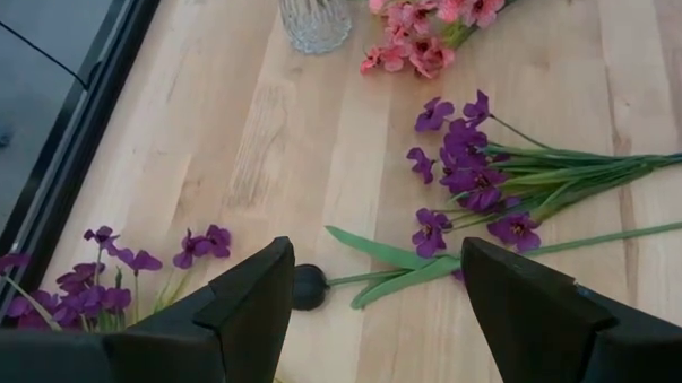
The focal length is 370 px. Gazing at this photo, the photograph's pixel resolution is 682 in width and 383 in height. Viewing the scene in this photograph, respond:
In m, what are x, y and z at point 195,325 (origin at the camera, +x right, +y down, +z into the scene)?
(-0.024, 0.022, 0.059)

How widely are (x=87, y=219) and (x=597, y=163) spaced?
1.493ft

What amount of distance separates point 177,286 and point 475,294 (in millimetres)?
286

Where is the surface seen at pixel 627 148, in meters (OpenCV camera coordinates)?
(0.234, -0.035, 0.294)

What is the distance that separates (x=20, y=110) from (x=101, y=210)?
183.5 centimetres

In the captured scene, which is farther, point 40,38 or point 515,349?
point 40,38

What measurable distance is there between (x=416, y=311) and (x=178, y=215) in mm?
228

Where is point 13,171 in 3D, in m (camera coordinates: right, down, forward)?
(-1.380, -0.086, 1.543)

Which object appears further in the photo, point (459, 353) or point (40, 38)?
point (40, 38)

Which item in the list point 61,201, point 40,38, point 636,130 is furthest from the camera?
point 40,38

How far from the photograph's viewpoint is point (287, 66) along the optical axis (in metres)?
0.38

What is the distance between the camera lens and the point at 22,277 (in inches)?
12.76

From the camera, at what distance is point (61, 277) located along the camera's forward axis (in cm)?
31.1

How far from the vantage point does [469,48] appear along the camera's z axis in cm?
35.4

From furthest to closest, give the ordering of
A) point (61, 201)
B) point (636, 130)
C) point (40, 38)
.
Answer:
point (40, 38) → point (61, 201) → point (636, 130)

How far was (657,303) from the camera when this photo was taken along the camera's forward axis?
25.1 centimetres

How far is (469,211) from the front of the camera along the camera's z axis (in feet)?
0.97

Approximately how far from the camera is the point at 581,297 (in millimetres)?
67

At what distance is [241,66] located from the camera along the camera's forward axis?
393 mm

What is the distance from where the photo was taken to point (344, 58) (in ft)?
1.23

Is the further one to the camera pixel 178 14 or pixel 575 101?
pixel 178 14

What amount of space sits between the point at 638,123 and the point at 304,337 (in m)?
0.33
